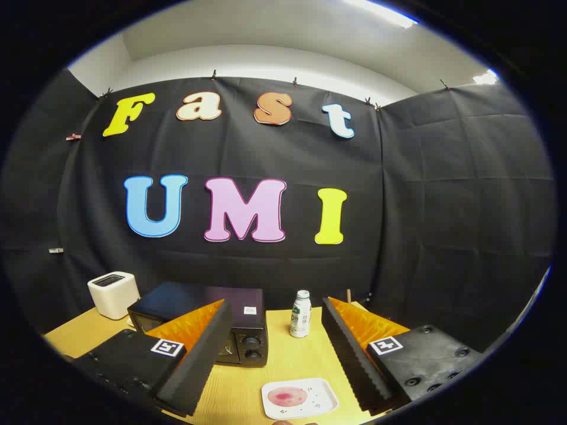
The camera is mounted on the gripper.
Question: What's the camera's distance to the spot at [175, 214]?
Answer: About 75.8 centimeters.

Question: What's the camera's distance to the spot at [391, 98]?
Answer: About 120.5 centimeters.

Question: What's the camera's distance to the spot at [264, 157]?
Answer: About 88.5 centimeters.

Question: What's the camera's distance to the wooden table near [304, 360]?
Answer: About 37.3 centimeters.

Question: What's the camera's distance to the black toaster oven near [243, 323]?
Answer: About 32.2 centimeters.

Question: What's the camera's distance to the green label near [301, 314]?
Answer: About 49.6 centimeters.

